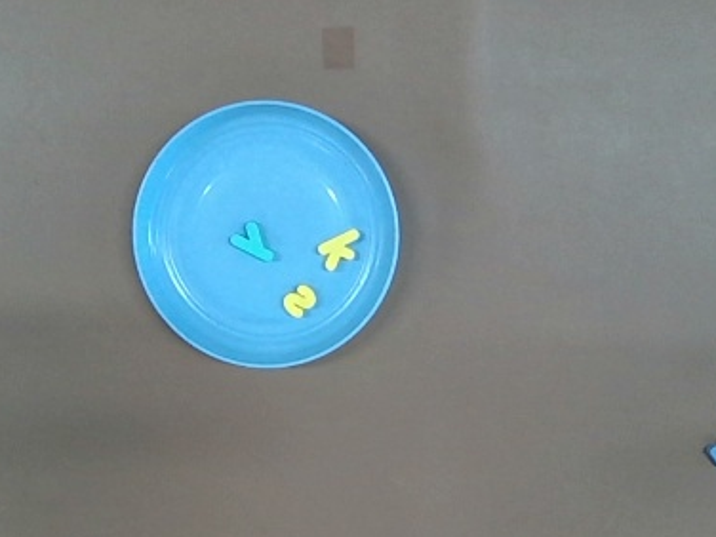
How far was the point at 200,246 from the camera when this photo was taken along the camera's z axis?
56.2 centimetres

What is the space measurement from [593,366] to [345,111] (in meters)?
0.28

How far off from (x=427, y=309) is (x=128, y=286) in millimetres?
235

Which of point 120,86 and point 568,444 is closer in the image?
point 120,86

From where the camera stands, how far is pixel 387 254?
1.821ft

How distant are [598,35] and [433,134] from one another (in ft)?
0.46

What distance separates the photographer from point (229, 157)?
55.5 centimetres

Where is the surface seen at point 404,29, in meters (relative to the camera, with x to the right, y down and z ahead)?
(0.034, -0.176, 0.558)

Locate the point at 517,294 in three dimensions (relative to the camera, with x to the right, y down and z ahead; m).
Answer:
(0.123, 0.021, 0.581)

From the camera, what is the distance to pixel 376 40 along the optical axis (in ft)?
1.83

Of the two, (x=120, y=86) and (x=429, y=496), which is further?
(x=429, y=496)

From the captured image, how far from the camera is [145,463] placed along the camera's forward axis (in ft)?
1.92

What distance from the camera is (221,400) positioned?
58.2cm

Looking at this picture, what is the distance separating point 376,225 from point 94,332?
23.8 cm

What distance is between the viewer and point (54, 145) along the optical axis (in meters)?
0.56

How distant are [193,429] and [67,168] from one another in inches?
8.93

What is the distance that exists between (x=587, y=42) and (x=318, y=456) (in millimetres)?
377

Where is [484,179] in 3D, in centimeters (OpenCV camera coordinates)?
(9.5, -6.7, 57.1)

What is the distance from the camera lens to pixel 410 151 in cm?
56.7

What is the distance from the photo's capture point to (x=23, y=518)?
587 millimetres
